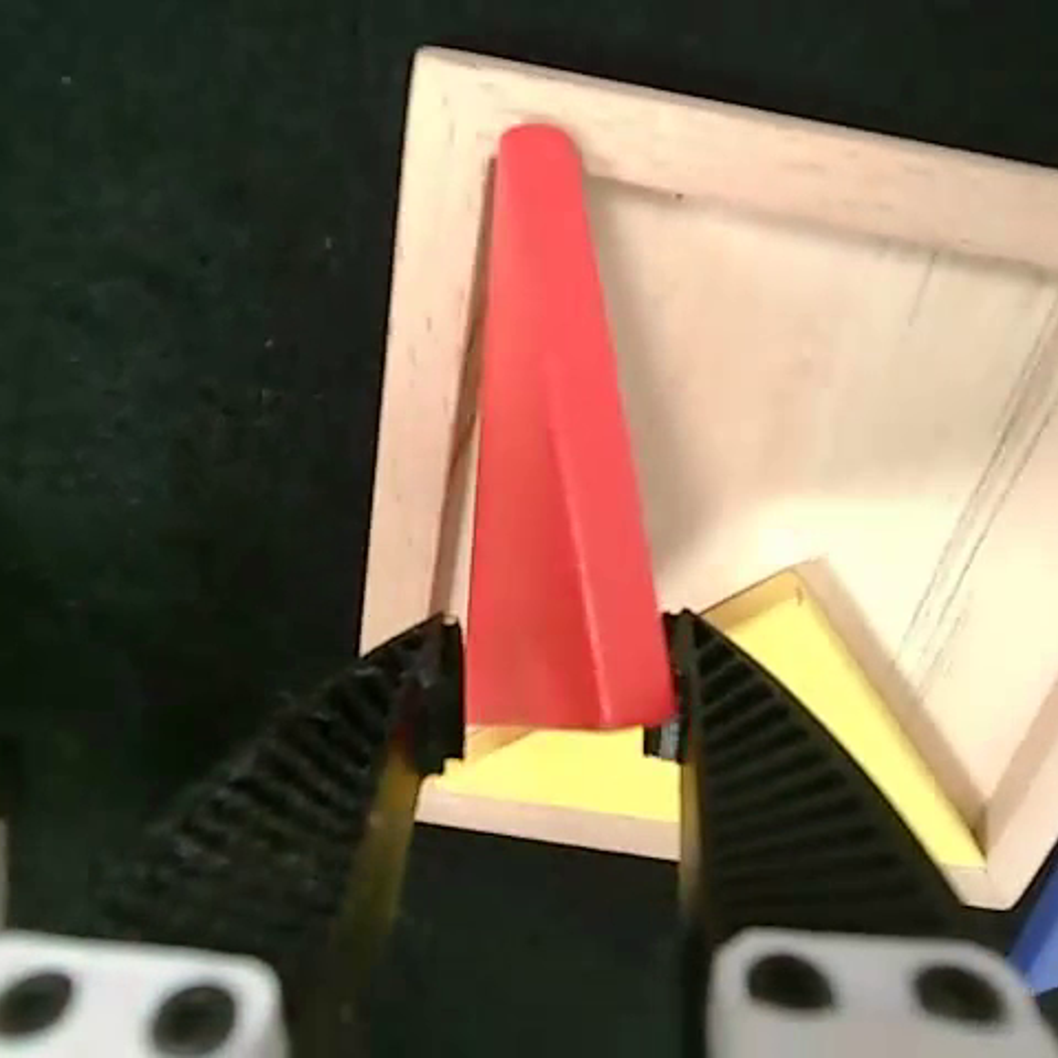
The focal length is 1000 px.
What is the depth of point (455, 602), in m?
0.16
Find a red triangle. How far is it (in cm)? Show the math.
Position in the image: (543, 441)
Edges: (568, 137), (568, 730)
Size in pixels = 730 - 137 = 593 px
True size ~ 7.2 cm
Depth = focal length * true size / size in pixels = 1000 * 7.2 / 593 = 12.1 cm
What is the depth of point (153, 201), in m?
0.13
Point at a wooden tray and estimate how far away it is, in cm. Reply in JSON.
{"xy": [812, 181], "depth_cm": 12.6}
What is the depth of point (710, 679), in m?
0.12
